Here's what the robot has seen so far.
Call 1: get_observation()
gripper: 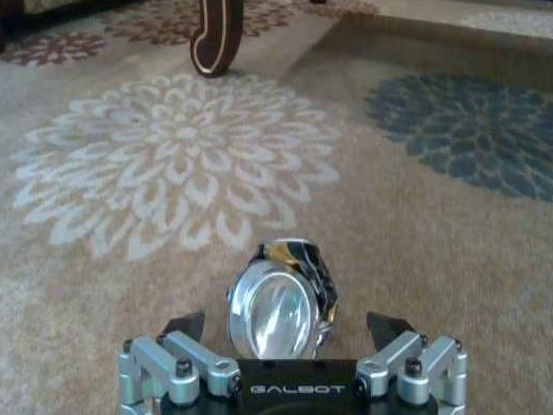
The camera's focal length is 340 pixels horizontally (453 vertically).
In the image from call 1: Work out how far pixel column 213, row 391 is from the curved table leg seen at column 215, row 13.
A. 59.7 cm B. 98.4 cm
A.
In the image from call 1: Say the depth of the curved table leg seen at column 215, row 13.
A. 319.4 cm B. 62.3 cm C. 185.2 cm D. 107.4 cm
B.
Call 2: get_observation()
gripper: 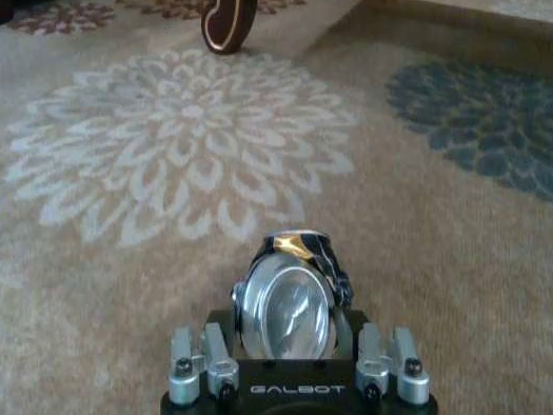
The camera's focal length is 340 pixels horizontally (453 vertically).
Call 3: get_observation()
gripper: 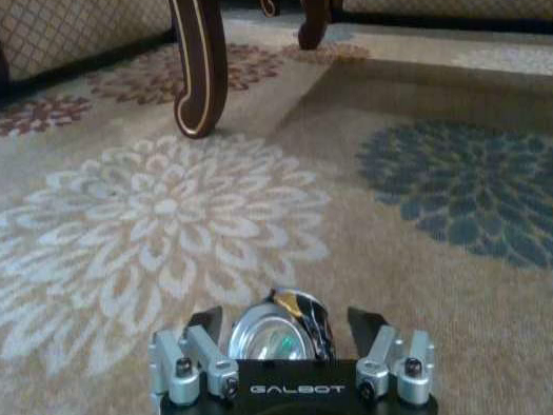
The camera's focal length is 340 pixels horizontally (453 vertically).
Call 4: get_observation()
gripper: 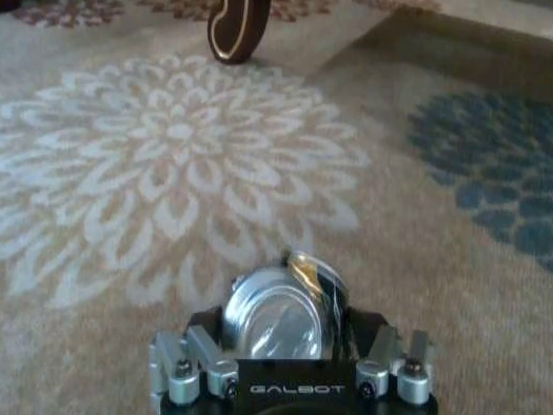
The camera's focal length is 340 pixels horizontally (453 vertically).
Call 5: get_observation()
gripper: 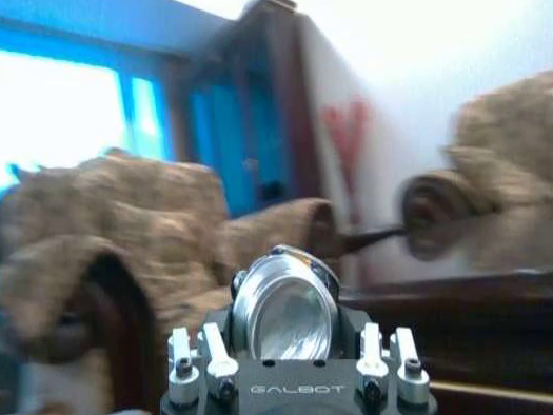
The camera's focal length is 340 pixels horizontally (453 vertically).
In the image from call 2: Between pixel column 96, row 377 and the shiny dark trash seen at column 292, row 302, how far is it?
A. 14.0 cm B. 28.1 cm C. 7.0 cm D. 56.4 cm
A.
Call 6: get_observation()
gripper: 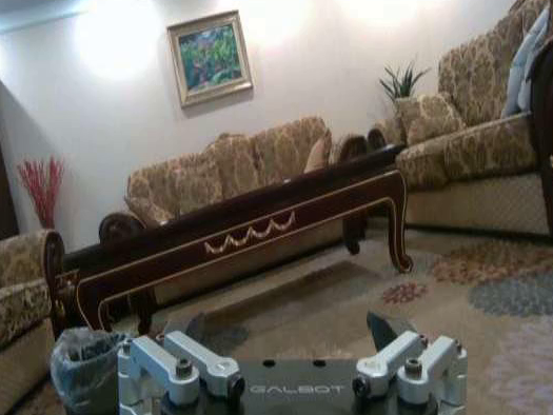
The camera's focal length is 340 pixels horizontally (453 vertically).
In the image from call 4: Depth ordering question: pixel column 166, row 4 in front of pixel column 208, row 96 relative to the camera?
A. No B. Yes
A.
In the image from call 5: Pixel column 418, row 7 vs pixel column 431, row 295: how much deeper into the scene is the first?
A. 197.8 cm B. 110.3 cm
A.
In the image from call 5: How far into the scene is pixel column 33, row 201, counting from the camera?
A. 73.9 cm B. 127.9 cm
B.
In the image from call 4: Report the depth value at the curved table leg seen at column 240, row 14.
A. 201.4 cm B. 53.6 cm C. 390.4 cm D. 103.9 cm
B.
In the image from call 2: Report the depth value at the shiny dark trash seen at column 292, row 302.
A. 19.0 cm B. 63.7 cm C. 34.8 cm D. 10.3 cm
A.
